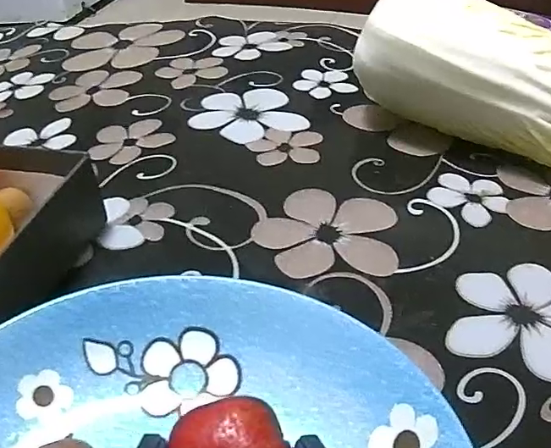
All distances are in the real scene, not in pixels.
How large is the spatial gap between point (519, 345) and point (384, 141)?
163 mm

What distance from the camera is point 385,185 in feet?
1.112

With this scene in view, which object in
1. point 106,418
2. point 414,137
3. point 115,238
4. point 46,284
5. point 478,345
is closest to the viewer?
point 106,418

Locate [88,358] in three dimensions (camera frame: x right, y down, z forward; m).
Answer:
(-0.072, 0.051, 0.233)

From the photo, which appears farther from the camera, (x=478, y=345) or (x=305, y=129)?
(x=305, y=129)

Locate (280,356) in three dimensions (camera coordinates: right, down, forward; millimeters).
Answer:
(2, 48, 227)

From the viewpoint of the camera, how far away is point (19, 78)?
1.624ft

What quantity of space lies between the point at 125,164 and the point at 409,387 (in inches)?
9.29

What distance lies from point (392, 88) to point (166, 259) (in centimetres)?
16.6

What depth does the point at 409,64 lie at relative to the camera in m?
0.340

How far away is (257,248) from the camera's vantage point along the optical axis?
30.4 cm

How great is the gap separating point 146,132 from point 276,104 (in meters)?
0.087

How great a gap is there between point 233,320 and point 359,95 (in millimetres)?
236

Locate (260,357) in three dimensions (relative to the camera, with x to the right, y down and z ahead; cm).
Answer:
(-0.5, 4.9, 23.0)

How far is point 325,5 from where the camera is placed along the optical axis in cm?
177.9

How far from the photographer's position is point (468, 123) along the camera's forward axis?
34.4 cm

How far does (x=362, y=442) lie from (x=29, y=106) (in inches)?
14.56

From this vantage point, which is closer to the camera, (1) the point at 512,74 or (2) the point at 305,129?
(1) the point at 512,74

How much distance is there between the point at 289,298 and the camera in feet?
0.745

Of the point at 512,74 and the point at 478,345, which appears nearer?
the point at 478,345

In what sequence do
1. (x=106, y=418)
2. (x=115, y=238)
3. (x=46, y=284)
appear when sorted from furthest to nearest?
(x=115, y=238)
(x=46, y=284)
(x=106, y=418)

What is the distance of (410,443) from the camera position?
7.48 inches

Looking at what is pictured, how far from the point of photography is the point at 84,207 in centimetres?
29.8
